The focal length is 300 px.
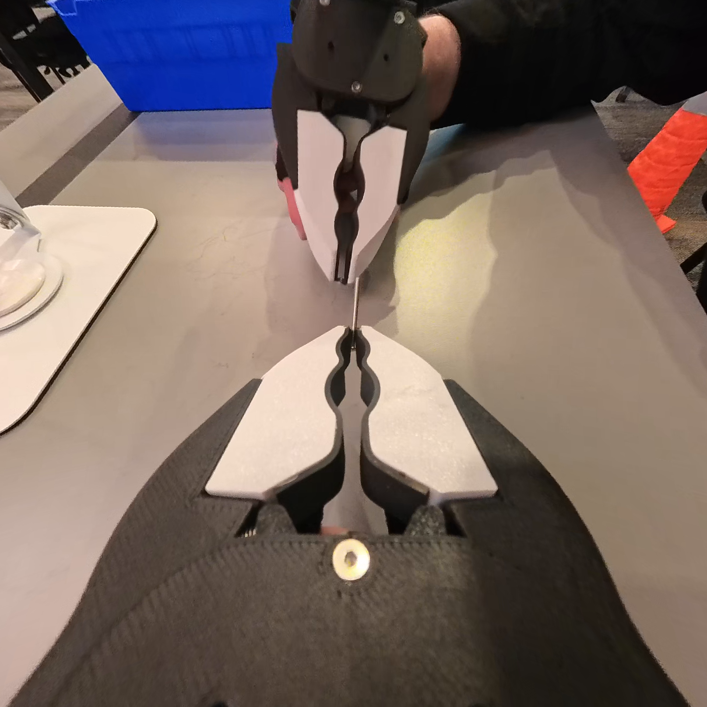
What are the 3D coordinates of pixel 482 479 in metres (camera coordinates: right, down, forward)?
(0.028, 0.028, 0.065)

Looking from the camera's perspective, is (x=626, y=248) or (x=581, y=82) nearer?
(x=626, y=248)

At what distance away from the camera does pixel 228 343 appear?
0.210 metres

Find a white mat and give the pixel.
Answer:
(76,287)

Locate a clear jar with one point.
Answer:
(19, 260)

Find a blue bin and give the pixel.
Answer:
(179, 53)

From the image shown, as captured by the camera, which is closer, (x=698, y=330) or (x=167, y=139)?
(x=698, y=330)

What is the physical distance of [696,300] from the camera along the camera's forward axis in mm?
200

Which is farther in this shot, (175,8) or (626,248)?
(175,8)

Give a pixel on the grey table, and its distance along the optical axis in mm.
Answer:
(153, 382), 198 mm

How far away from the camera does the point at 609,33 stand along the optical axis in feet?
0.865

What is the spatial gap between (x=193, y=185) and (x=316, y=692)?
387mm

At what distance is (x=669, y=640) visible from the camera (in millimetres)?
122

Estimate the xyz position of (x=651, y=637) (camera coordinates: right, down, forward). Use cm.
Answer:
(12.3, 11.7, 12.2)

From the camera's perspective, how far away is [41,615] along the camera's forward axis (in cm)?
14.0

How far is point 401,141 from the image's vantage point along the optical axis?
0.175m

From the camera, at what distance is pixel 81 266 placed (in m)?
0.254

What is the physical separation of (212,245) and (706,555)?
36.3 cm

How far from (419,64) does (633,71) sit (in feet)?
0.920

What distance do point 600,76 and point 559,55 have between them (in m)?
0.058

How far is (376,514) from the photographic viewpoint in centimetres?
15.1
